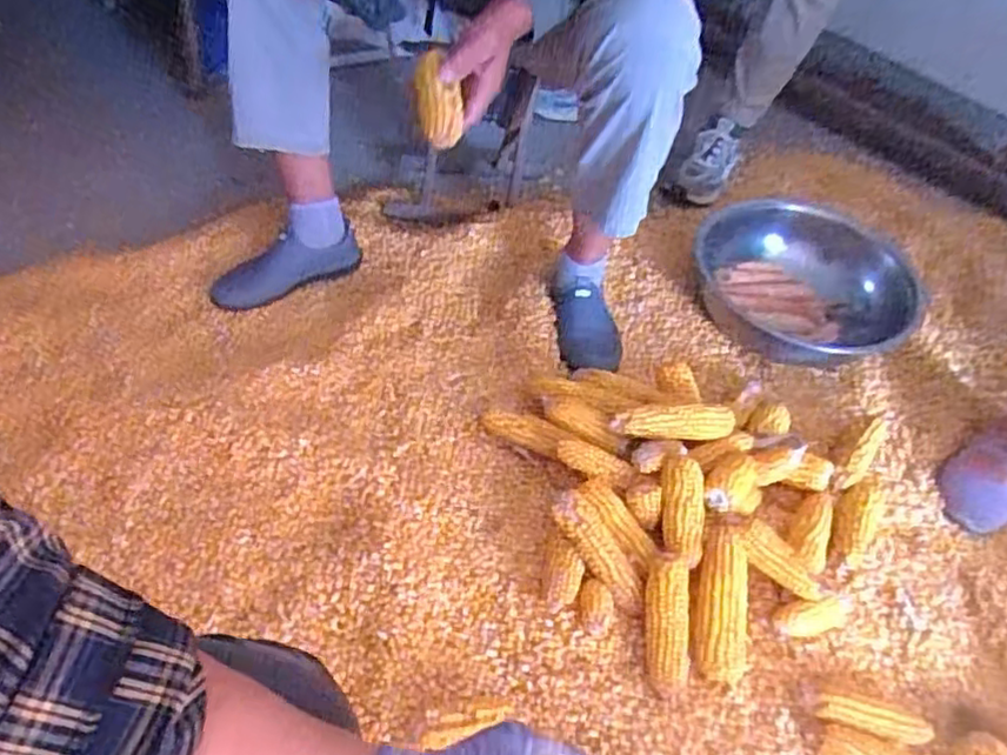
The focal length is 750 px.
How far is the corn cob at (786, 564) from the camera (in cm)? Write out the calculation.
Endpoints: (740, 525), (812, 601)
Real size ≈ 12.0 cm
Size in pixels = sqrt((812 - 740)^2 + (601 - 525)^2) = 105 px
Depth = focal length * real size / size in pixels = 750 * 12.0 / 105 = 85.7 cm
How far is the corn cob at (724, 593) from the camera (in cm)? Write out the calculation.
Endpoints: (721, 522), (718, 684)
Real size ≈ 18.4 cm
Size in pixels = sqrt((721 - 718)^2 + (684 - 522)^2) = 162 px
Depth = focal length * real size / size in pixels = 750 * 18.4 / 162 = 85.2 cm
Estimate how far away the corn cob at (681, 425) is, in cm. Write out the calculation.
Endpoints: (611, 423), (736, 422)
Real size ≈ 16.5 cm
Size in pixels = sqrt((736 - 611)^2 + (423 - 422)^2) = 125 px
Depth = focal length * real size / size in pixels = 750 * 16.5 / 125 = 99.0 cm
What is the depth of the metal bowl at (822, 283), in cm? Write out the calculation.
Endpoints: (695, 286), (922, 286)
Real size ≈ 39.6 cm
Size in pixels = 922 - 695 = 227 px
Depth = focal length * real size / size in pixels = 750 * 39.6 / 227 = 130.8 cm
